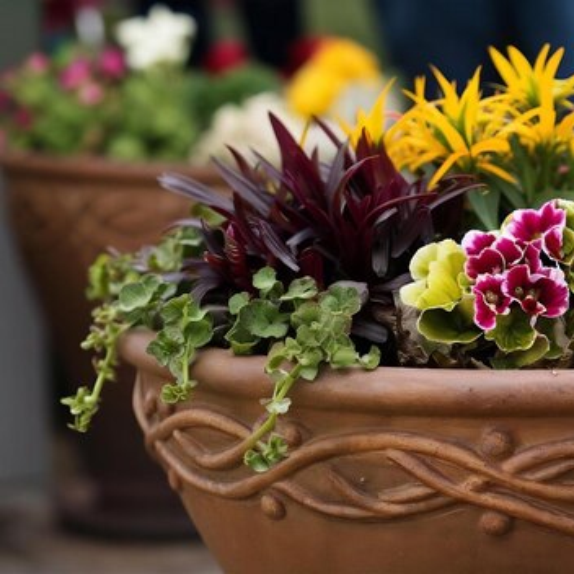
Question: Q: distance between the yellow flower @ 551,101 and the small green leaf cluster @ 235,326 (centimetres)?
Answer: 22.2

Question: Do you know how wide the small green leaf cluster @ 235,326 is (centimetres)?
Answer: 15.4

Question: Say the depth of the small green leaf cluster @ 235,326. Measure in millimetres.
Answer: 1241

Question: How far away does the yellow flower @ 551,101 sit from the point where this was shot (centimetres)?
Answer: 130.8

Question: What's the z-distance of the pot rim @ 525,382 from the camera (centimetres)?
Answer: 118.6

